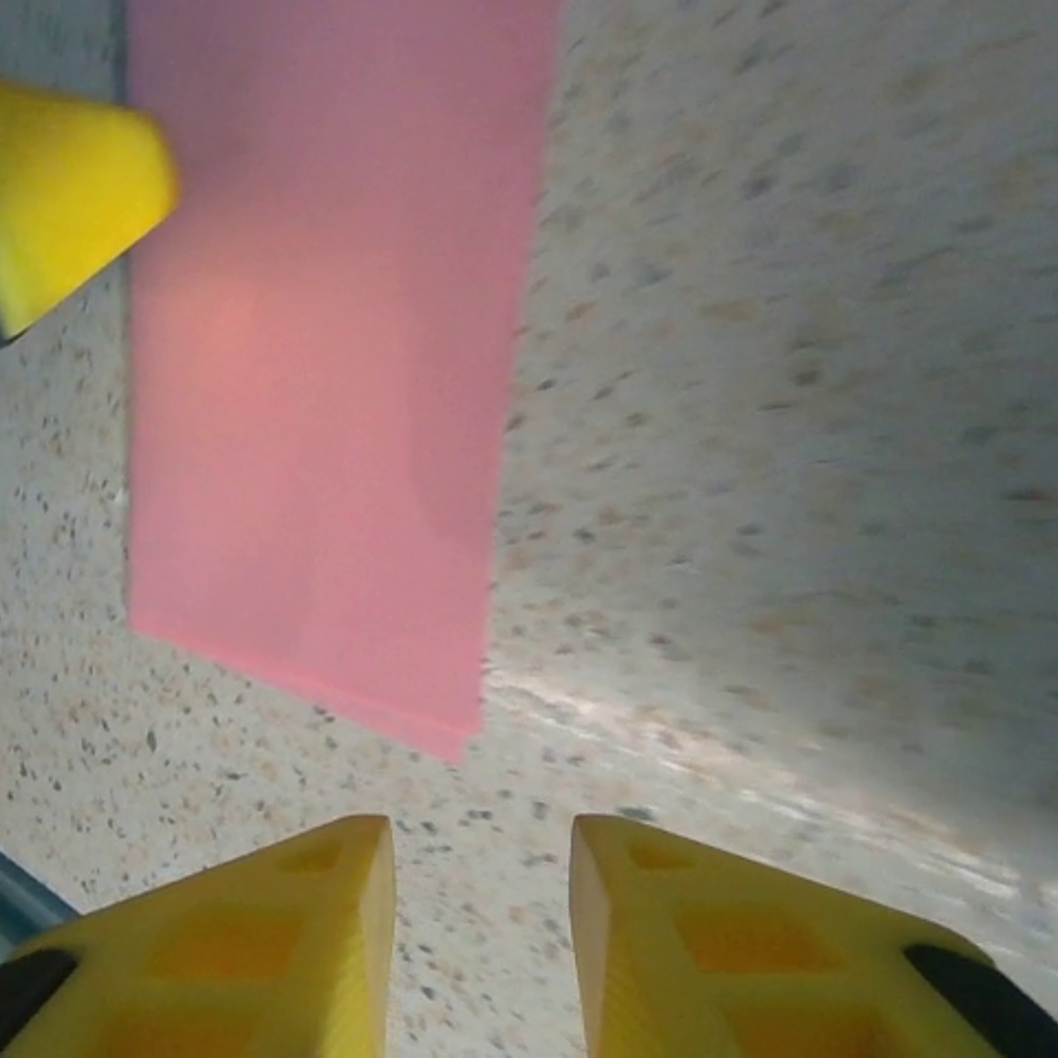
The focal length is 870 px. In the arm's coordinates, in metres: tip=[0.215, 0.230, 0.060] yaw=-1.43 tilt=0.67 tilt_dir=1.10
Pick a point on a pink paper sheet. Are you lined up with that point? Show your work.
Pink paper sheet: at (329, 285)
Spot straight below the gripper: (657, 732)
Offset right in the picture ~ -0.064 m
Offset up in the picture ~ 0.076 m
Picture right, in the arm's axes = (cos(yaw), sin(yaw)) = (cos(-1.43), sin(-1.43)) = (0.140, -0.990)
Picture up, in the arm's axes = (-sin(yaw), cos(yaw)) = (0.990, 0.140)
Move = offset right * picture right + offset up * picture up = -0.064 * (0.140, -0.990) + 0.076 * (0.990, 0.140) = (0.066, 0.074) m
New position = tip + move = (0.215, 0.230) + (0.066, 0.074) = (0.281, 0.304) m
Length of the move = sqrt(0.066**2 + 0.074**2) = 0.099 m
Lined up (within 0.02 m)? 0.099 >= 0.02, so no
